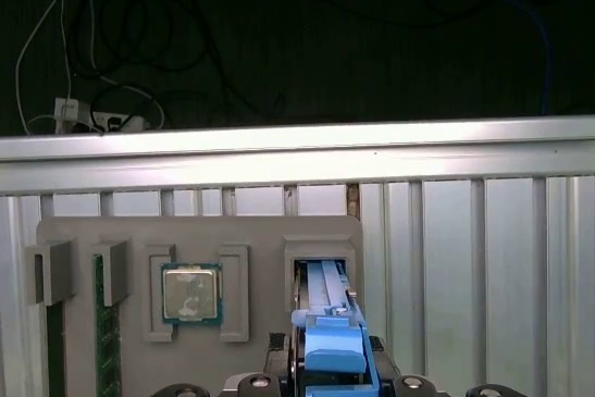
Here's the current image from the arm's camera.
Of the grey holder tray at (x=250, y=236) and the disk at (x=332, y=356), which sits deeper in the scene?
The grey holder tray

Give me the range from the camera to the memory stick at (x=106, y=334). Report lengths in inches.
10.1 in

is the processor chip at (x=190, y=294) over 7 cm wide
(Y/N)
N

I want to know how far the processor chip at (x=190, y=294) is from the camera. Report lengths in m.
0.260 m

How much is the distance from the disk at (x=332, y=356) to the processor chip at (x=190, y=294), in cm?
15.5 cm

